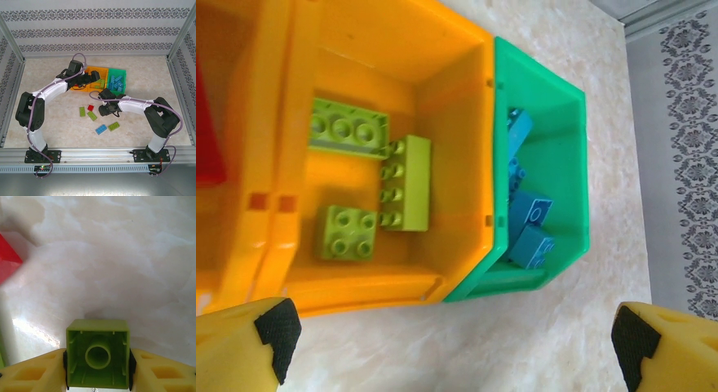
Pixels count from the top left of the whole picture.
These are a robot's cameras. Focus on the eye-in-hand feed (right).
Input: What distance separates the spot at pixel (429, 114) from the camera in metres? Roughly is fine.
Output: about 0.24 m
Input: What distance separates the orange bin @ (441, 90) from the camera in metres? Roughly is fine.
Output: about 0.23 m
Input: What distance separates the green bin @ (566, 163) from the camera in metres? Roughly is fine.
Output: about 0.30 m
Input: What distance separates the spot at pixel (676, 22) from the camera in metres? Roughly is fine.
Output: about 0.57 m
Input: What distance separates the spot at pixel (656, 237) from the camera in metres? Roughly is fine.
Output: about 0.61 m
